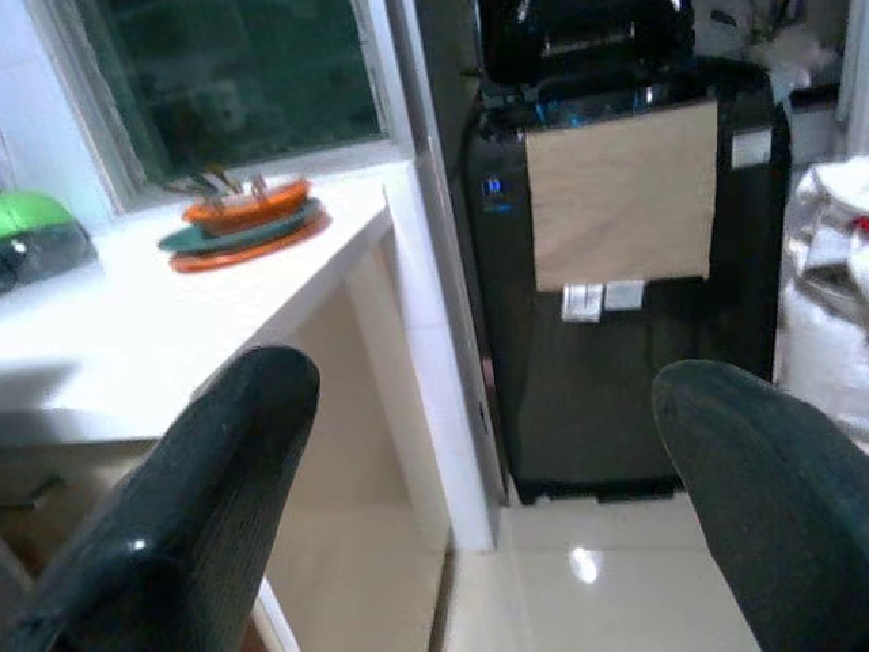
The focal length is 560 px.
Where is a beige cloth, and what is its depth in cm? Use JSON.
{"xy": [622, 192], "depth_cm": 94.0}
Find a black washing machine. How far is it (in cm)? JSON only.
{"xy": [619, 272], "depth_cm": 99.9}
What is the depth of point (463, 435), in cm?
101.9
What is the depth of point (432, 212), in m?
0.889
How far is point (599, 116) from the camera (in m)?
0.921
